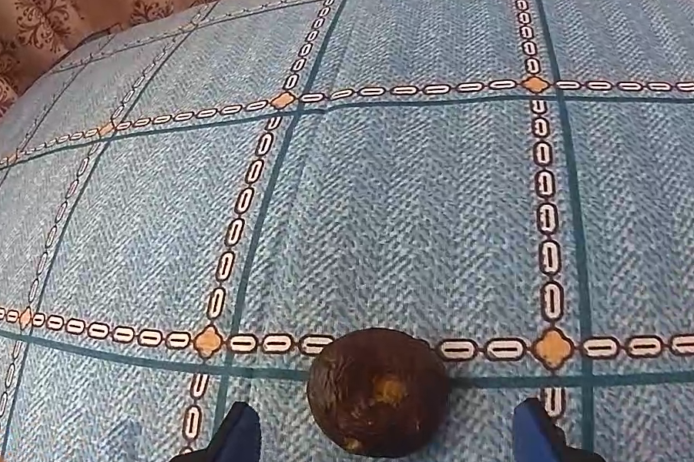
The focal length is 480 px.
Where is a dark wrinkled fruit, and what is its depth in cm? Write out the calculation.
Location: (375, 387)
Edges: (308, 380), (445, 404)
Size in the image = √((445 - 308)² + (404 - 380)²) = 139 px
Physical size ≈ 4.1 cm
Depth = focal length · physical size / size in the image = 480 · 4.1 / 139 = 14.2 cm
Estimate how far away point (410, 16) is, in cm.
25.1
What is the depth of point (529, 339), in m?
0.149
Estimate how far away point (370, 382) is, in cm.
13.2
